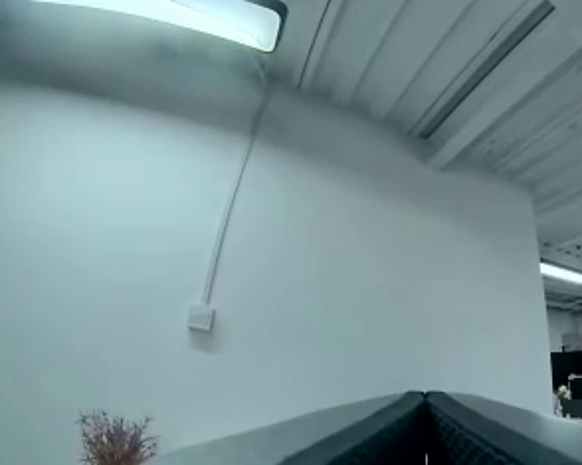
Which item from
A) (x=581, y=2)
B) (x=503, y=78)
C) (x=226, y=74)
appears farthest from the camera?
(x=226, y=74)

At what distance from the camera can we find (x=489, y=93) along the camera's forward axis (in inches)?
50.57

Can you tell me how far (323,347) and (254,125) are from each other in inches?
43.82

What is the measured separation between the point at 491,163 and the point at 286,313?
173.7 centimetres

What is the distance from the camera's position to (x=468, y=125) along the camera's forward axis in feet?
4.311

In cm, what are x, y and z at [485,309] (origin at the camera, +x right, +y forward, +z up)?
(105.6, 138.9, -44.9)

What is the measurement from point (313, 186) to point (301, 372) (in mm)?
850

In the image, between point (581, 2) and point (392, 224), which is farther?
point (392, 224)

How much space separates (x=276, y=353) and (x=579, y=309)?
5.522 meters

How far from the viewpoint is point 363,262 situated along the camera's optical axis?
1.389m

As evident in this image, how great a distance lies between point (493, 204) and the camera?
1.694 meters

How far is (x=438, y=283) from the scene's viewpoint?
4.618ft

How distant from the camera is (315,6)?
4.006 ft

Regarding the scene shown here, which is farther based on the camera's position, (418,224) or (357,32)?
(418,224)

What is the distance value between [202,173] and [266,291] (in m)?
0.600

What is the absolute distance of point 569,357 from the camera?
10.985ft

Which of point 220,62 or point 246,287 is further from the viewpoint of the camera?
point 220,62

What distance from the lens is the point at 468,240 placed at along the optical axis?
5.054 feet

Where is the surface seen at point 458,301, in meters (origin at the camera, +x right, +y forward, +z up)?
(0.860, 1.385, -0.379)

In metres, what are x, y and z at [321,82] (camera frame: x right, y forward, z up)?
(0.125, 1.620, 0.839)

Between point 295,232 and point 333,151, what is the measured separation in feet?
1.689

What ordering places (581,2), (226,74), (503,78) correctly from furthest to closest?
1. (226,74)
2. (503,78)
3. (581,2)

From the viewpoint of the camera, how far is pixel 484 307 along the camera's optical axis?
1391mm
